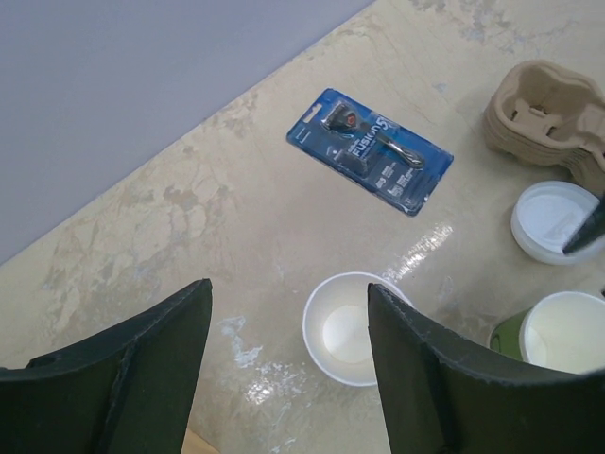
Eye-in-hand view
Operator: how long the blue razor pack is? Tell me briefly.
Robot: Somewhere around 19.9 cm.
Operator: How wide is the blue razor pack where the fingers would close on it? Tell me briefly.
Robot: Close to 9.0 cm.
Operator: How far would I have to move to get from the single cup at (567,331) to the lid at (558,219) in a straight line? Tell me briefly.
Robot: 12.6 cm or so.
